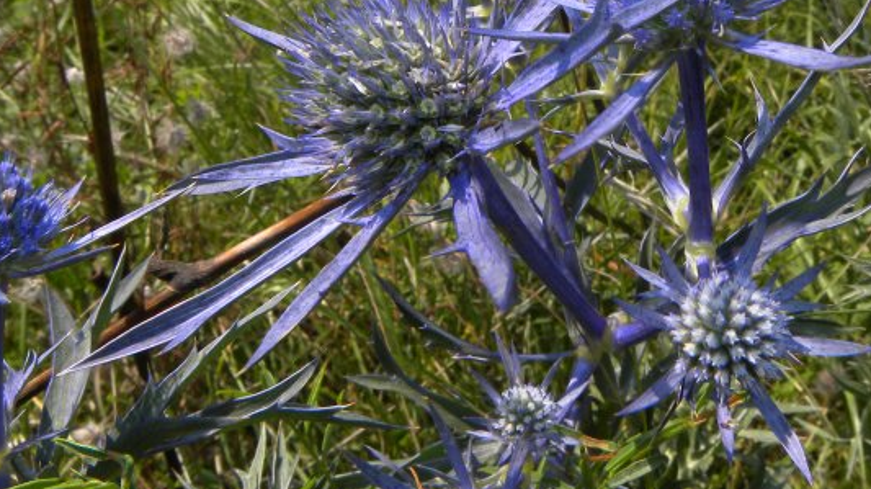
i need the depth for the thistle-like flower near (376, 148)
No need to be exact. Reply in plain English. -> Its depth is about 23 centimeters.
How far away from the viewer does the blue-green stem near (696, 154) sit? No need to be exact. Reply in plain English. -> I'd estimate 23 centimeters.
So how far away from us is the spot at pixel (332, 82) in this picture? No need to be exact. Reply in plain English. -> It's roughly 23 centimeters from the lens.
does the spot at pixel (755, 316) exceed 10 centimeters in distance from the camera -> yes
